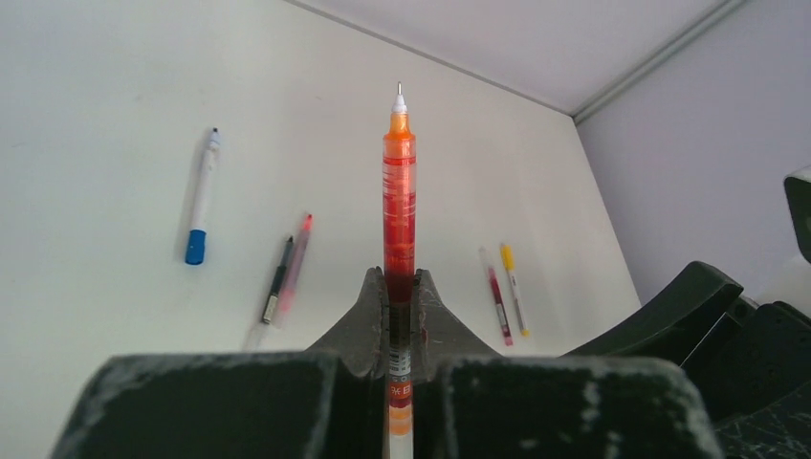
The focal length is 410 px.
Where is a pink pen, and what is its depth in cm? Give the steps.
Pixel: (291, 277)
Edge pixels: (277, 326), (310, 214)
Span in the image = sqrt((310 - 277)^2 + (326 - 214)^2) = 117 px
Actual span ≈ 13.5 cm
Distance = focal length * actual span / span in the image = 410 * 13.5 / 117 = 47.3 cm
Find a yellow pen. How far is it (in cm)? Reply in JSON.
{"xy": [505, 248], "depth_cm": 65.0}
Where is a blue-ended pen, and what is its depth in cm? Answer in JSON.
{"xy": [195, 249], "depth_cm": 39.6}
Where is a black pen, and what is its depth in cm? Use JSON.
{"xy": [288, 244], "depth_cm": 45.9}
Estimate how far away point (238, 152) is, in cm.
47.8
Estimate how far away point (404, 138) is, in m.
0.111
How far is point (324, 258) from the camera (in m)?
0.480
